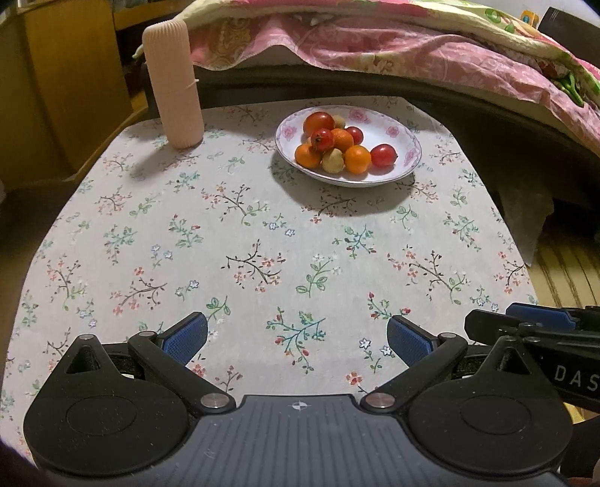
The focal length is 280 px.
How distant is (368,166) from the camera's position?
11.86 inches

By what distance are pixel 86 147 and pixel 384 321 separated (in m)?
0.805

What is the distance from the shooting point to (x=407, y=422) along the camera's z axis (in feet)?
0.167

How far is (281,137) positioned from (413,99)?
0.231 m

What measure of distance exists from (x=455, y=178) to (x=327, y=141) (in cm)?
18.2

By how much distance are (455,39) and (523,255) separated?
0.571m

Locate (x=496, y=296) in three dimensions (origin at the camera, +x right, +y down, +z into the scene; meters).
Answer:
(0.193, 0.043, 0.222)

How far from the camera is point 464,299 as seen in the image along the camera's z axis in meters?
0.224

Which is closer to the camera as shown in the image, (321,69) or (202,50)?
(202,50)

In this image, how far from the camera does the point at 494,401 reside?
0.050 metres

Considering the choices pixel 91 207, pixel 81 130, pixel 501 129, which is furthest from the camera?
pixel 81 130

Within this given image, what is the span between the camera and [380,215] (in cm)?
28.1

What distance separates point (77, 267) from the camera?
234mm

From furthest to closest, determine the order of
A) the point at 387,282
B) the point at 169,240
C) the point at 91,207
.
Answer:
the point at 91,207
the point at 169,240
the point at 387,282

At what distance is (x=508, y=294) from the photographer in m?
0.222

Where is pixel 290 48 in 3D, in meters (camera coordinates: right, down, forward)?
(-0.012, -0.265, 0.293)

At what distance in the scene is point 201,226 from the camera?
0.898 feet

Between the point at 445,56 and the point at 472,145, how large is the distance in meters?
0.185

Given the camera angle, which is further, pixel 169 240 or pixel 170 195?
pixel 170 195

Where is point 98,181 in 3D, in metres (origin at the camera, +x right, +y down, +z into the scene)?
(-0.287, -0.101, 0.315)

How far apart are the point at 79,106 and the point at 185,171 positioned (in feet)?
1.751

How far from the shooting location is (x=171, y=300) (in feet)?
0.737

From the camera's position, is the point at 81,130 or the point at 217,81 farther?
the point at 81,130
